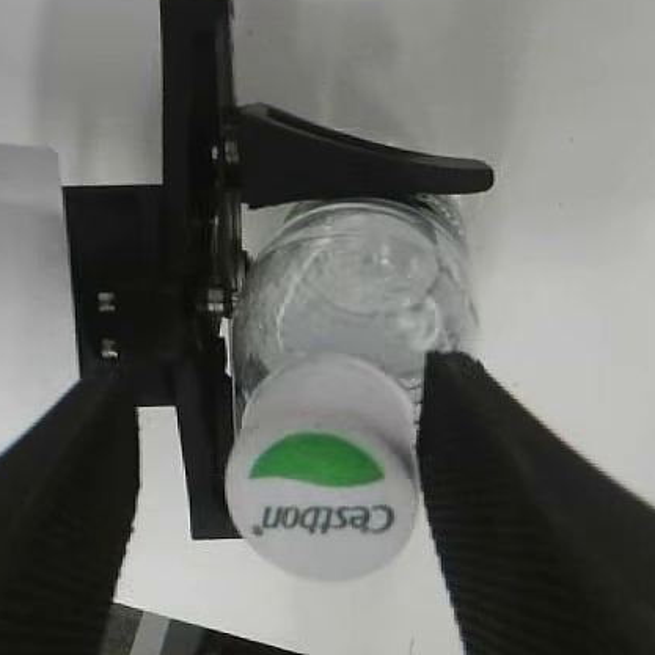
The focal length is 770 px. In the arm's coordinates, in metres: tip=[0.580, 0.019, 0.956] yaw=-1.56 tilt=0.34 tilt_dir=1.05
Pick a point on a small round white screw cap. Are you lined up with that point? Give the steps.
Small round white screw cap: pixel (324, 490)
Going straight down, the gripper lands at: (294, 388)
Offset right in the picture ≈ 0.007 m
Offset up in the picture ≈ -0.014 m
Picture right, in the arm's axes = (cos(yaw), sin(yaw)) = (cos(-1.56), sin(-1.56)) = (0.011, -1.000)
Picture up, in the arm's axes = (-sin(yaw), cos(yaw)) = (1.000, 0.011)
Move = offset right × picture right + offset up × picture up = 0.007 × (0.011, -1.000) + (-0.014) × (1.000, 0.011) = (-0.014, -0.007) m
Target = tip + move = (0.580, 0.019) + (-0.014, -0.007) = (0.566, 0.012) m
Distance to move = √((-0.014)² + (-0.007)²) = 0.016 m
Lined up (within 0.02 m)? 0.016 < 0.02, so yes
